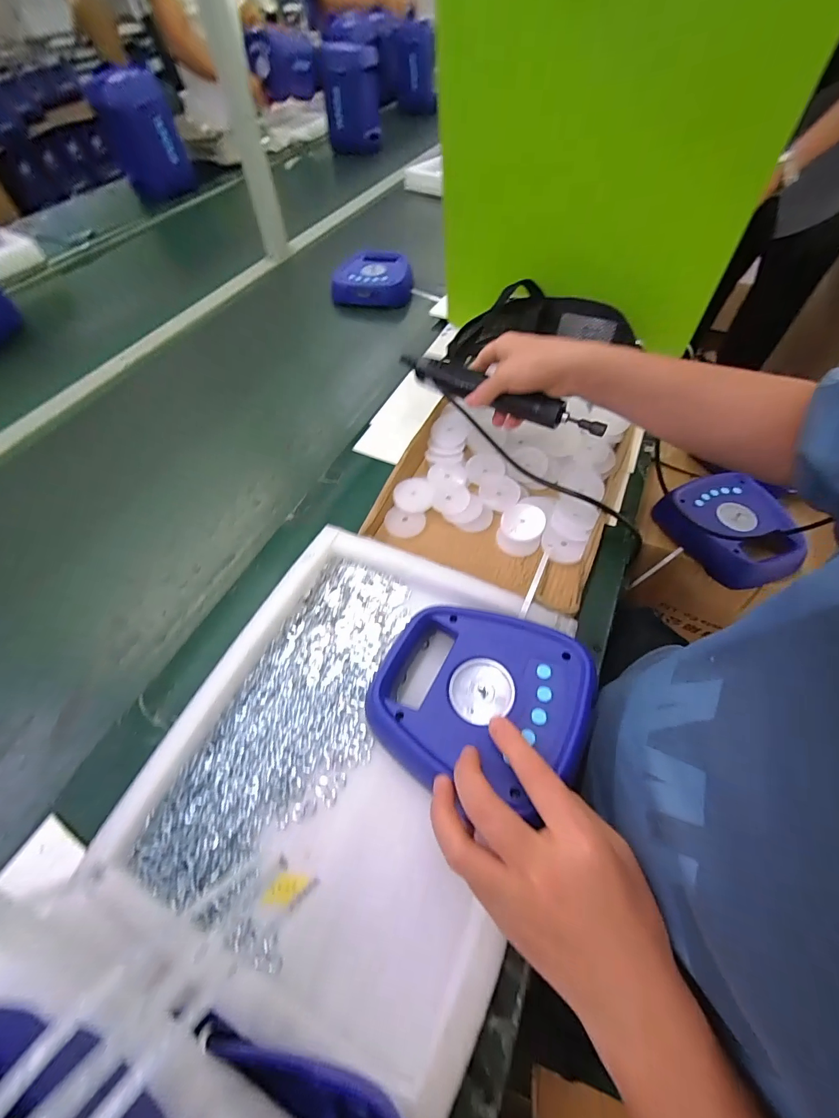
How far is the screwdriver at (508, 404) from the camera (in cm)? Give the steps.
Opposite edges: (400, 361), (605, 432)
Actual span across the line of sight ≈ 26.5 cm
Span in pixels = √((605 − 400)² + (432 − 361)²) = 217 px
Focal length ≈ 410 px
Depth = focal length × actual span ÷ span in pixels = 410 × 26.5 ÷ 217 = 50.1 cm
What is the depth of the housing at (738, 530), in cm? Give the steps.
Opposite edges: (684, 483), (786, 578)
Actual span across the line of sight ≈ 20.5 cm
Span in pixels = √((786 − 684)² + (578 − 483)²) = 139 px
Depth = focal length × actual span ÷ span in pixels = 410 × 20.5 ÷ 139 = 60.5 cm
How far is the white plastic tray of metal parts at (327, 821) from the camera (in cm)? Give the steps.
Opposite edges: (521, 598), (248, 960)
Actual span across the line of sight ≈ 39.7 cm
Span in pixels = √((521 − 248)² + (960 − 598)²) = 453 px
Depth = focal length × actual span ÷ span in pixels = 410 × 39.7 ÷ 453 = 35.9 cm
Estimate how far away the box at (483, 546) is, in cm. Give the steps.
Opposite edges: (405, 448), (605, 528)
Actual span across the line of sight ≈ 27.9 cm
Span in pixels = √((605 − 405)² + (528 − 448)²) = 215 px
Depth = focal length × actual span ÷ span in pixels = 410 × 27.9 ÷ 215 = 53.2 cm
